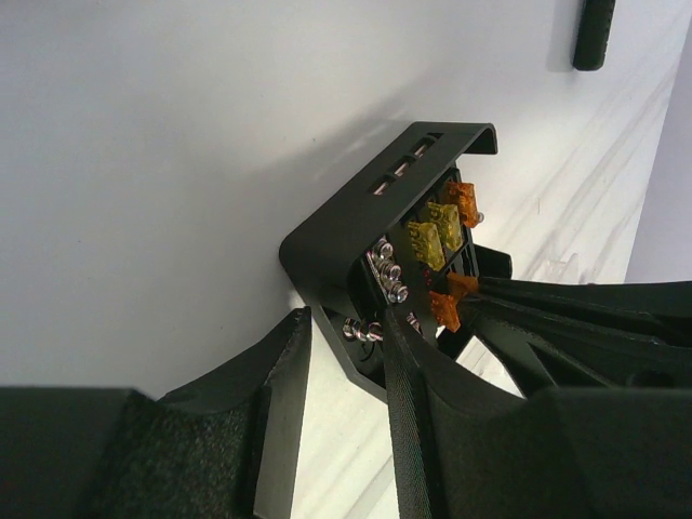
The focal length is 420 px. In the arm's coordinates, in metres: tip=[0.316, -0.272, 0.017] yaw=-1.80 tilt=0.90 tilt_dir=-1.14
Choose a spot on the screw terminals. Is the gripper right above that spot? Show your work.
Screw terminals: at (387, 273)
Spot straight below the gripper: (328, 312)
Error right in the picture ~ 0.013 m
Error up in the picture ~ 0.015 m
Picture right, in the arm's axes = (cos(yaw), sin(yaw)) = (cos(-1.80), sin(-1.80)) = (-0.227, -0.974)
Picture up, in the arm's axes = (-sin(yaw), cos(yaw)) = (0.974, -0.227)
Move = error right * picture right + error up * picture up = 0.013 * (-0.227, -0.974) + 0.015 * (0.974, -0.227) = (0.012, -0.016) m
New position = tip + move = (0.316, -0.272) + (0.012, -0.016) = (0.328, -0.288) m
Distance to move = sqrt(0.012**2 + (-0.016)**2) = 0.02000 m
Lined up (within 0.02 m)? 0.02000 >= 0.02, so no
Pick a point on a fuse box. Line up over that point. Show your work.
Fuse box: at (346, 216)
Spot straight below the gripper: (328, 312)
Error right in the picture ~ 0.005 m
Error up in the picture ~ 0.034 m
Picture right, in the arm's axes = (cos(yaw), sin(yaw)) = (cos(-1.80), sin(-1.80)) = (-0.227, -0.974)
Picture up, in the arm's axes = (-sin(yaw), cos(yaw)) = (0.974, -0.227)
Move = error right * picture right + error up * picture up = 0.005 * (-0.227, -0.974) + 0.034 * (0.974, -0.227) = (0.032, -0.013) m
New position = tip + move = (0.316, -0.272) + (0.032, -0.013) = (0.348, -0.285) m
Distance to move = sqrt(0.032**2 + (-0.013)**2) = 0.035 m
Already lined up (within 0.02 m)? 0.035 >= 0.02, so no
